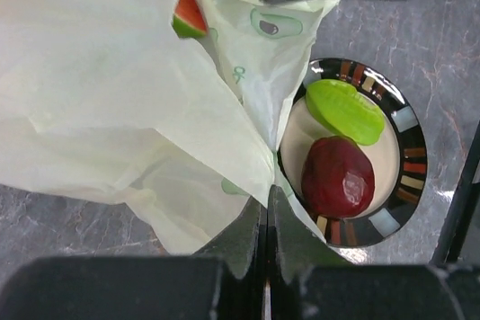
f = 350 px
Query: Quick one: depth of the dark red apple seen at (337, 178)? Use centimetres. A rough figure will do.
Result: Roughly 34 centimetres
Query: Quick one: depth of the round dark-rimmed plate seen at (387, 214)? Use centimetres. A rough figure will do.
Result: Roughly 41 centimetres
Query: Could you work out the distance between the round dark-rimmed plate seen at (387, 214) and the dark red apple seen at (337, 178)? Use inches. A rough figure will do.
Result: Roughly 4 inches
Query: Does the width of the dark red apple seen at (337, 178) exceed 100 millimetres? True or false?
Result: False
